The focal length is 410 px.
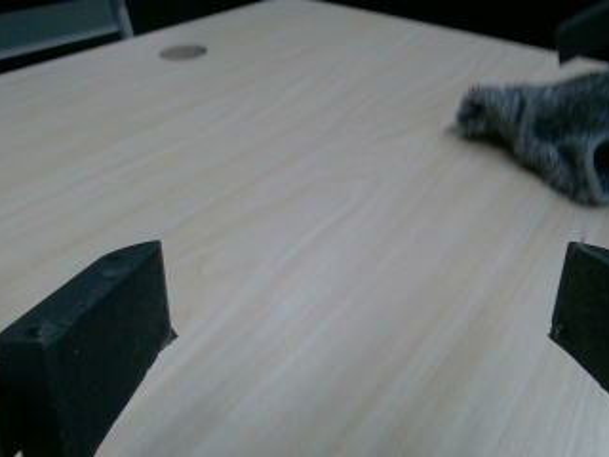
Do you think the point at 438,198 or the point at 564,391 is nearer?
the point at 564,391

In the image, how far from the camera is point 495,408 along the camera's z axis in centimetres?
14.9

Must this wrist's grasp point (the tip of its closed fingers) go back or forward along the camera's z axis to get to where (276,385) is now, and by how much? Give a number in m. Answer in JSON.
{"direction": "forward", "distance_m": 0.048}

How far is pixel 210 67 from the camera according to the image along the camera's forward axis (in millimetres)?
405

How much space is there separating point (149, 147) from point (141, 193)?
0.055m

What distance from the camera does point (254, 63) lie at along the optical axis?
0.411 metres

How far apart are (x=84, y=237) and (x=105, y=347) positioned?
7.11 inches

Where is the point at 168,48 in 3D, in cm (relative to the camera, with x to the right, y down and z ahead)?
(-14.6, -19.3, 44.7)

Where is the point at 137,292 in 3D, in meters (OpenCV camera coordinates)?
(-0.031, 0.012, 0.079)

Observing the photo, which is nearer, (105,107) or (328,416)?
(328,416)

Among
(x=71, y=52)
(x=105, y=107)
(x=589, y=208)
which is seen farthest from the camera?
(x=71, y=52)

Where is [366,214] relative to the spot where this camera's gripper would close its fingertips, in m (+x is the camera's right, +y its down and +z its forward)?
(0.020, -0.015, 0.123)

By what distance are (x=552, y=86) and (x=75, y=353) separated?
0.958ft

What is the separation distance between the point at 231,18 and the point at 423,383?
1.687 ft

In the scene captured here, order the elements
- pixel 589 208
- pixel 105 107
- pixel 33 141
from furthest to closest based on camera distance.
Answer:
pixel 105 107, pixel 33 141, pixel 589 208

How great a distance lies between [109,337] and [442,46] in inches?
18.30

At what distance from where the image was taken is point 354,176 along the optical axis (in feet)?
0.861

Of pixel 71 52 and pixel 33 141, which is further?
pixel 71 52

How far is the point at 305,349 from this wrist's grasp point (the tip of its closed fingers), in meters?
0.075

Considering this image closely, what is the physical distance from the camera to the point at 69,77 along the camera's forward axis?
0.396m

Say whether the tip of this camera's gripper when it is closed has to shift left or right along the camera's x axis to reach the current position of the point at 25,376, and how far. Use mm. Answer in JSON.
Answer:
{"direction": "left", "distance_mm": 53}

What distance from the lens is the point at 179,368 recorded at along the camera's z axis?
0.167 metres

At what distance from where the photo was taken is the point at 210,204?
0.244m

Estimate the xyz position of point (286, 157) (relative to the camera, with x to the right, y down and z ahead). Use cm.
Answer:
(-1.2, -4.8, 28.1)

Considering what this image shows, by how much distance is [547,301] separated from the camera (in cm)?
18.4

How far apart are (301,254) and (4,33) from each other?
1973 mm

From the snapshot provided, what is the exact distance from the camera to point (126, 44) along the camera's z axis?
0.460 metres
